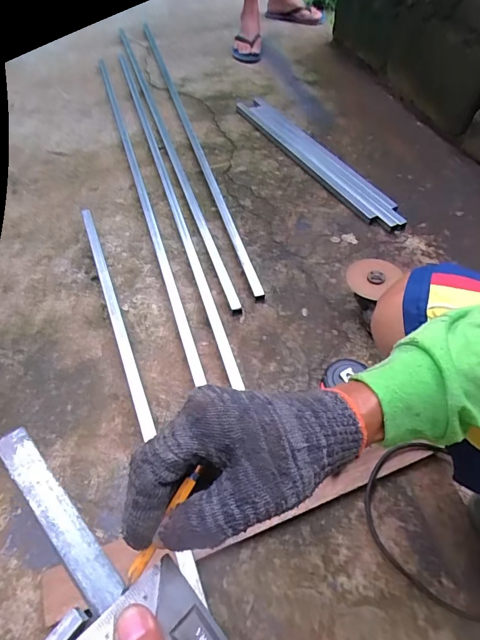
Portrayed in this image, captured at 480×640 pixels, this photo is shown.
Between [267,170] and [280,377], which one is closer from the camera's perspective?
[280,377]

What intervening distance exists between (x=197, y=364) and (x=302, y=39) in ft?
4.43

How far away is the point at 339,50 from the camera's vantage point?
1370 millimetres

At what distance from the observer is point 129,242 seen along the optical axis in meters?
0.90

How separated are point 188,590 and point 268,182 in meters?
0.92

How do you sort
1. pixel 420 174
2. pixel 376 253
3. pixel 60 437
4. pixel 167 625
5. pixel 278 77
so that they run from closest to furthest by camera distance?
pixel 167 625 → pixel 60 437 → pixel 376 253 → pixel 420 174 → pixel 278 77

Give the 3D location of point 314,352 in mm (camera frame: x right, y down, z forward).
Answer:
(128, 57, 720)

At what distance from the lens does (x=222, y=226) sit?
915 millimetres

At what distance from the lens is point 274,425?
0.760ft

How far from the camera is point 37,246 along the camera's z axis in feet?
2.95

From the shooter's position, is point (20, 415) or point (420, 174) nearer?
point (20, 415)

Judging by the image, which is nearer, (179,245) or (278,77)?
(179,245)

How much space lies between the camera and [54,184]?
1022 millimetres

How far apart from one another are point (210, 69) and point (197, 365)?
3.630ft

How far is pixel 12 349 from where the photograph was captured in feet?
2.42

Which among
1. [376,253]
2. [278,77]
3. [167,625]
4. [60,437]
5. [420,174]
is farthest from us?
[278,77]

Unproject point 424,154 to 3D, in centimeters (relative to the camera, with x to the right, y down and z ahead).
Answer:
(46.6, -41.8, 105.3)

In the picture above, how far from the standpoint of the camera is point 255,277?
80.1 centimetres

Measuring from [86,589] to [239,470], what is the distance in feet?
0.35

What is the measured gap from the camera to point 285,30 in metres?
1.51

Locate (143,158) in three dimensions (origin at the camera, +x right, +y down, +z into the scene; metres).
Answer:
(-0.248, -0.414, 1.067)

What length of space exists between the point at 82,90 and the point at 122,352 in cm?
94.6

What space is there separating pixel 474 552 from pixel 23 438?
55.6 cm
